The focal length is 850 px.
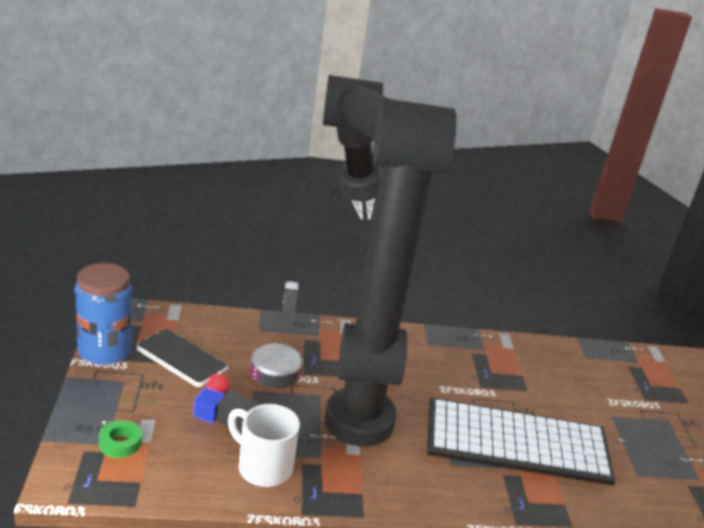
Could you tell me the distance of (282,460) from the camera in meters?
1.199

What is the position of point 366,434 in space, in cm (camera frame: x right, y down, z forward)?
(2.2, 26.1, 129.4)

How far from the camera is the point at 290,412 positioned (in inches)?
48.49

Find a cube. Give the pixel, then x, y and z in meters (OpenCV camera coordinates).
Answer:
[207, 404], at (-0.220, 0.214, 1.302)

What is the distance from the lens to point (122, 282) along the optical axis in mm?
1345

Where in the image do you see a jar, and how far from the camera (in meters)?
(104, 314), 1.342 meters

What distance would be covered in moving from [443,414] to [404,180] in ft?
1.512

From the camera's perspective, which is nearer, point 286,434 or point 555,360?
point 286,434

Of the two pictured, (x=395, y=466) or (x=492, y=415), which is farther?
(x=492, y=415)

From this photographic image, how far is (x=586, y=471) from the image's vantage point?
1.309 meters

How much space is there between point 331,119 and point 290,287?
1.307 m

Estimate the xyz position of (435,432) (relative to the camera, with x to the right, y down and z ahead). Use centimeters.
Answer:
(13.3, 26.9, 133.7)

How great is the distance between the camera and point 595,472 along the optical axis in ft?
4.291

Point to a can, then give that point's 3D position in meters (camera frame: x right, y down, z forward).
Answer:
(276, 366), at (-0.123, 0.168, 1.400)

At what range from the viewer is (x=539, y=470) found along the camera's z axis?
1.304 m

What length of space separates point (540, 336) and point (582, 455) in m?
0.350

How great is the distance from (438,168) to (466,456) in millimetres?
482

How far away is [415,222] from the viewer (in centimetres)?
113.4

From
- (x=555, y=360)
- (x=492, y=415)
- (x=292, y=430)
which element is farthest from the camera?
(x=555, y=360)

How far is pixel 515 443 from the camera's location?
52.91 inches
